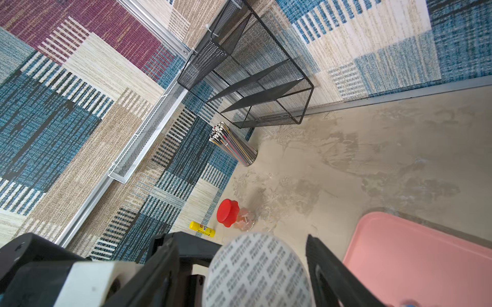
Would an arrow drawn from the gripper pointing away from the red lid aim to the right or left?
Right
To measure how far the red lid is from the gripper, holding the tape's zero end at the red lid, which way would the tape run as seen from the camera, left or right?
Right
